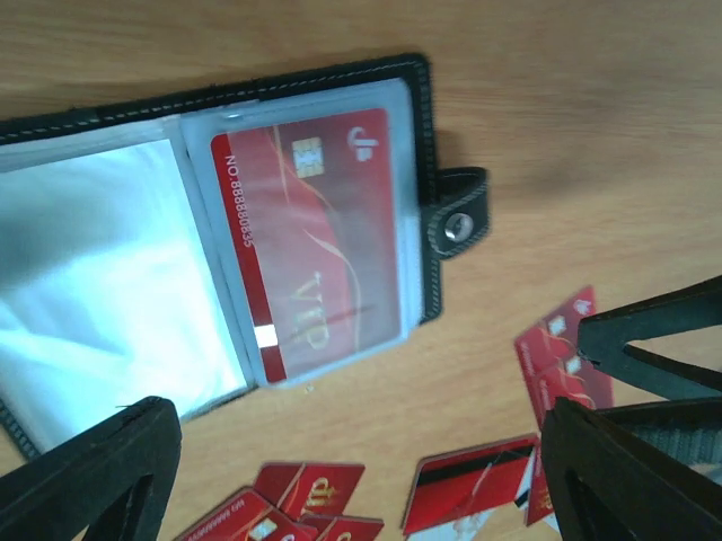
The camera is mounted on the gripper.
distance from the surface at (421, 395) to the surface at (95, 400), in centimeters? approximately 13.6 cm
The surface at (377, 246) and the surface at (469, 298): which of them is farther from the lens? the surface at (469, 298)
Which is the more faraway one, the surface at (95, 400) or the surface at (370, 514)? the surface at (370, 514)
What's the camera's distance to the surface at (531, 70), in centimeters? approximately 16.4 cm
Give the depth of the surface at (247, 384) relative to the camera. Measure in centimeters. approximately 15.7 cm
